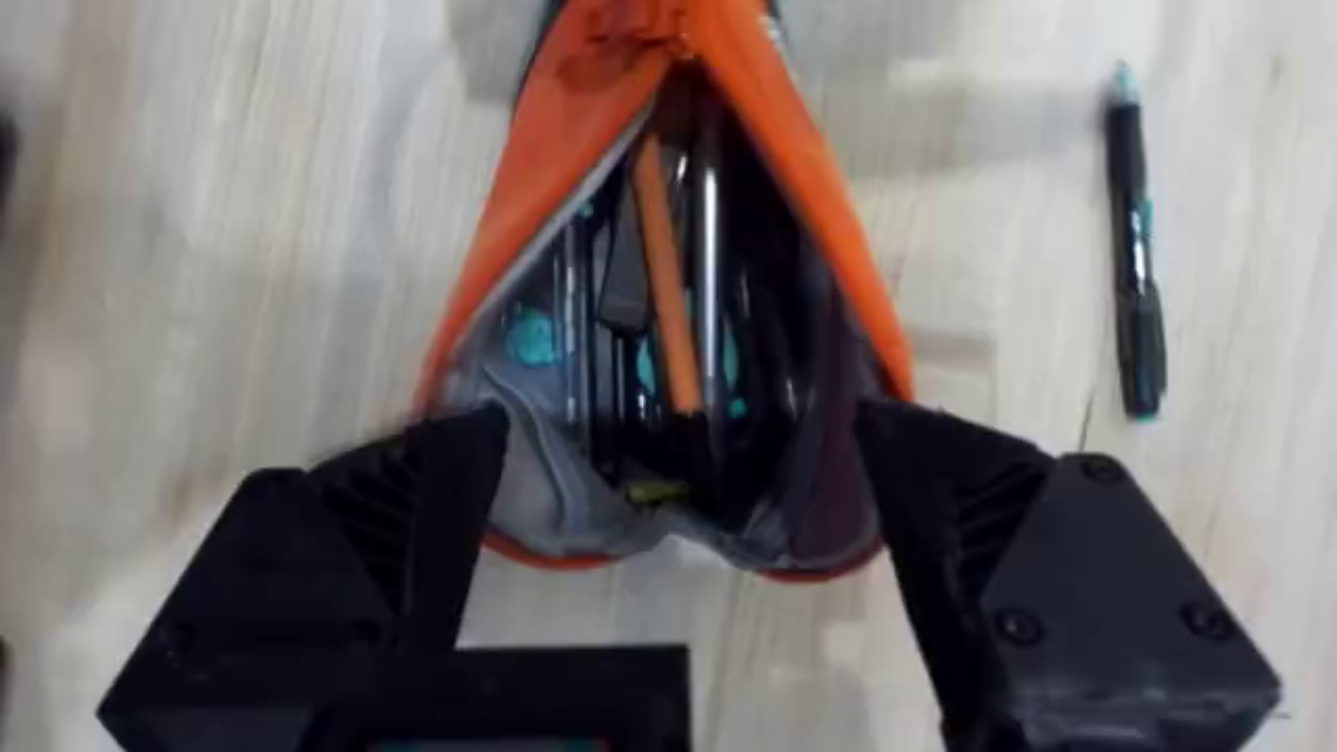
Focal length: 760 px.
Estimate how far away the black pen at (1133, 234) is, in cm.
31.0
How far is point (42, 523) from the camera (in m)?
0.264
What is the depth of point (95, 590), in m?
0.266
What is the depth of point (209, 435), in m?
0.270
